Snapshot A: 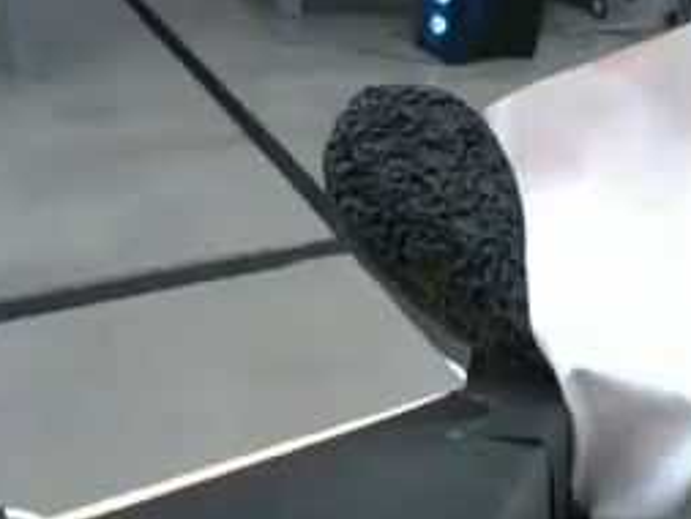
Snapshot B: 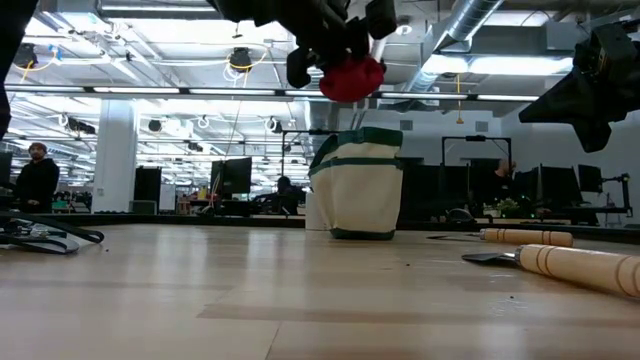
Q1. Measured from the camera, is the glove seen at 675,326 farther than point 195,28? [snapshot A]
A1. nope

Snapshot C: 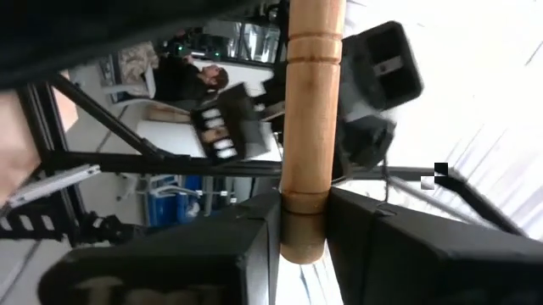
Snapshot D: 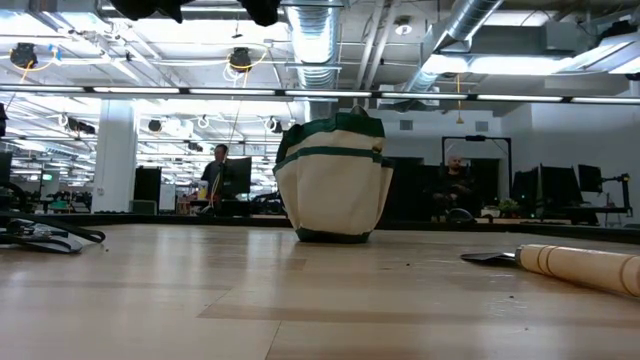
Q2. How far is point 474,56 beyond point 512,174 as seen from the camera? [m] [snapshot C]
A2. Depth difference is 0.72 m.

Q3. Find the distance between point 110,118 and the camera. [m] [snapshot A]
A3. Close to 2.67 m.

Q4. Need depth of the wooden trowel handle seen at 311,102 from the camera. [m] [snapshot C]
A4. About 0.09 m from the camera.

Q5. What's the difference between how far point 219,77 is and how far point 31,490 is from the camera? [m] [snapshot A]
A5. 1.46 m.

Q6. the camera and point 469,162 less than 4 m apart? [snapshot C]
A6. yep

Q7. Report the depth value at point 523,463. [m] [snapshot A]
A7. Its depth is about 0.06 m.

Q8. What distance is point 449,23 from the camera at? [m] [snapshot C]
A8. Maybe 2.43 m.

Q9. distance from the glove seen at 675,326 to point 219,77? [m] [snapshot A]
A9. Straight line: 3.01 m.

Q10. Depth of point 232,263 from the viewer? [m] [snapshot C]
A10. It's roughly 0.04 m from the lens.

